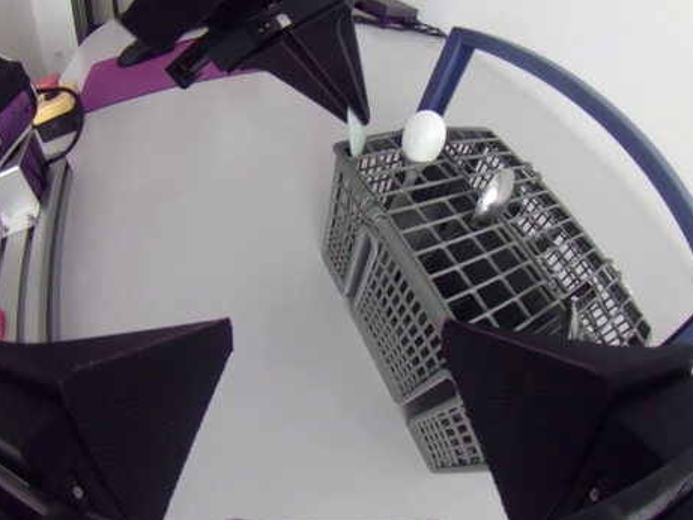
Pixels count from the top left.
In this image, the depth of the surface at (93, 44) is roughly 569 millimetres.
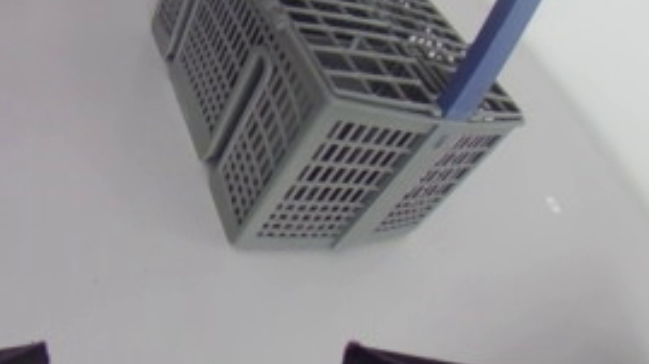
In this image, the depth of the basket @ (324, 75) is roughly 228 millimetres.
